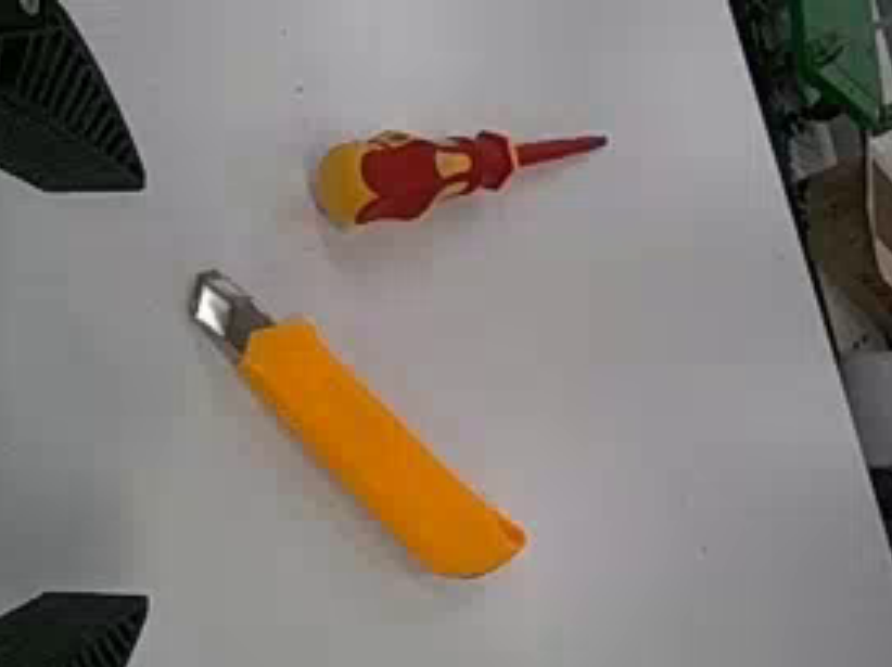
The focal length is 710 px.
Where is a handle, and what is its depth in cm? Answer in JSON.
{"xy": [457, 535], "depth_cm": 25.1}
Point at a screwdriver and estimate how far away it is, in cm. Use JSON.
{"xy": [392, 174], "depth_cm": 24.9}
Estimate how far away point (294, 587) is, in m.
0.236
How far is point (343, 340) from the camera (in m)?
0.266
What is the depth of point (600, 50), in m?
0.404
